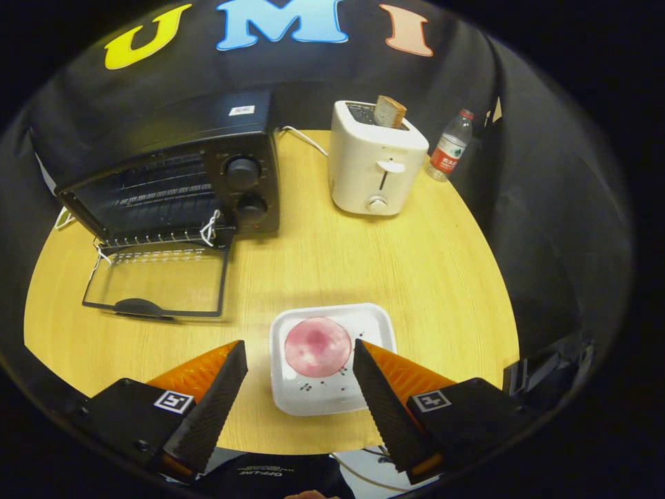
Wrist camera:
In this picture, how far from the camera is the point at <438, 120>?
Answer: It's roughly 52.8 centimetres from the lens.
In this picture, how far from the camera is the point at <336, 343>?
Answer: It's roughly 24.3 centimetres from the lens.
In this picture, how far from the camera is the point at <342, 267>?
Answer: It's roughly 31.5 centimetres from the lens.
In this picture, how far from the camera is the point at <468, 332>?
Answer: It's roughly 27.1 centimetres from the lens.
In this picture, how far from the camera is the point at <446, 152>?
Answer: It's roughly 44.7 centimetres from the lens.
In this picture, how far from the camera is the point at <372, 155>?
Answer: It's roughly 26.5 centimetres from the lens.
